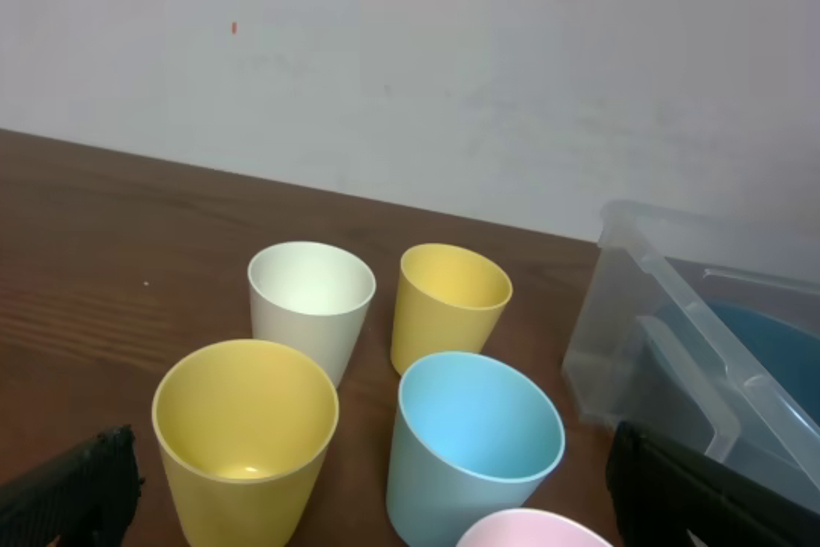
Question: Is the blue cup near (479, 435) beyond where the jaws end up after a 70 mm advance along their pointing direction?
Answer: Yep.

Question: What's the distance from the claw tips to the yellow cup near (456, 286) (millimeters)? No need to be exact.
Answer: Approximately 273 mm.

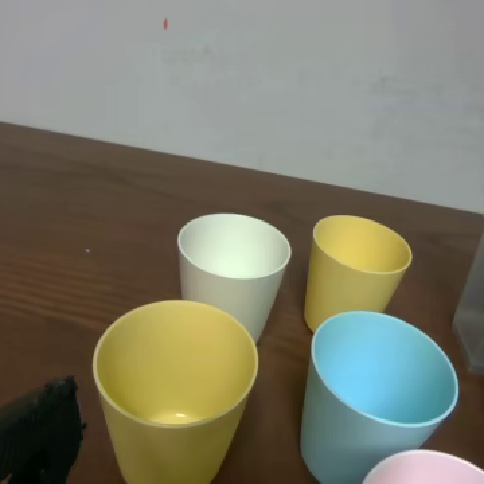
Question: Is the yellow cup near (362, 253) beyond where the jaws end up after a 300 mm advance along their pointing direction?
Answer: Nope.

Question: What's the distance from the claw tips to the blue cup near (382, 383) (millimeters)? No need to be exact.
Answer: Approximately 195 mm.

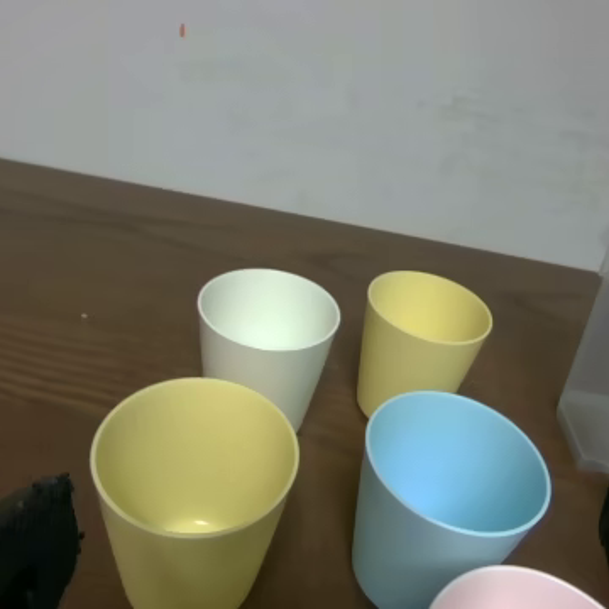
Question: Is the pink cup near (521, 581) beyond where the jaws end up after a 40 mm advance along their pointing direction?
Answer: Yep.

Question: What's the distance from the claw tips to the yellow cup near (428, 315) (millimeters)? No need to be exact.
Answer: Approximately 272 mm.

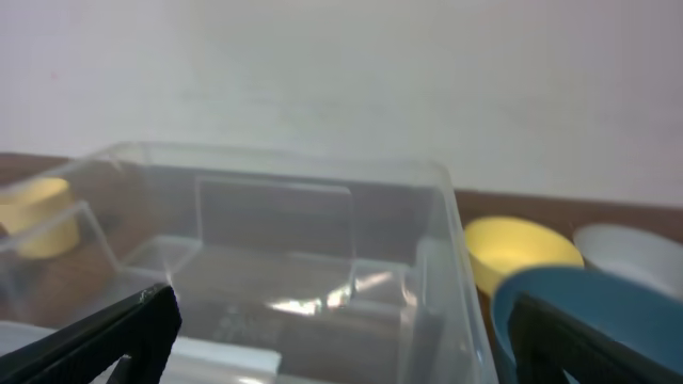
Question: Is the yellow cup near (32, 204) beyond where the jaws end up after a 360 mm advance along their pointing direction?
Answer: Nope.

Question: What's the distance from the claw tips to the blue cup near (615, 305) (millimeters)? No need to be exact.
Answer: Approximately 325 mm.

